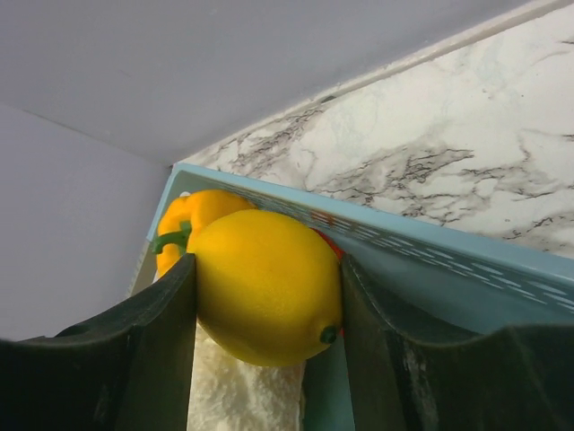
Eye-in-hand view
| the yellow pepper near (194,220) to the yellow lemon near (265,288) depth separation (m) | 0.11 |
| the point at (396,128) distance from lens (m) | 0.23 |
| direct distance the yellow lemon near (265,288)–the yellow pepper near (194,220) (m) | 0.12 |
